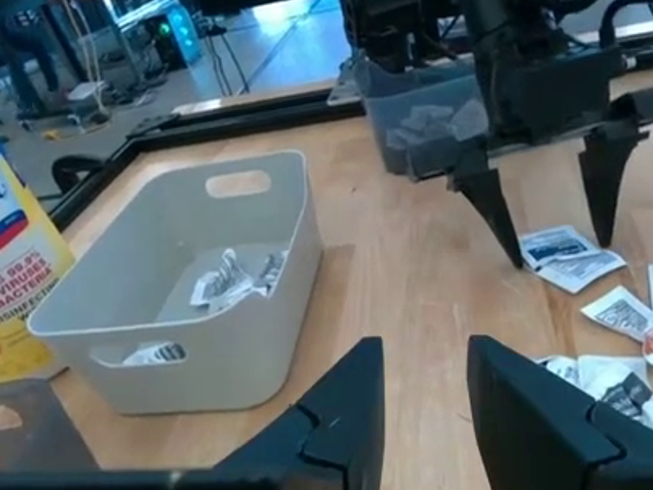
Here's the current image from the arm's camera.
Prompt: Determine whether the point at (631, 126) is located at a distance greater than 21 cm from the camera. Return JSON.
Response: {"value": true}

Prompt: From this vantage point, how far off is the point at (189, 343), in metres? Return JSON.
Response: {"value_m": 0.281}

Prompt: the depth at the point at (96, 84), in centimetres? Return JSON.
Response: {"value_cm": 409.6}

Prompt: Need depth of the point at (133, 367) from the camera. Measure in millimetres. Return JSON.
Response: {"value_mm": 301}

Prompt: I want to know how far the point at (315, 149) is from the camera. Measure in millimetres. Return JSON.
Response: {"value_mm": 619}

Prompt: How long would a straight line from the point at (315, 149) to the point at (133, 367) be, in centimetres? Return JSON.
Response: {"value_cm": 37.7}

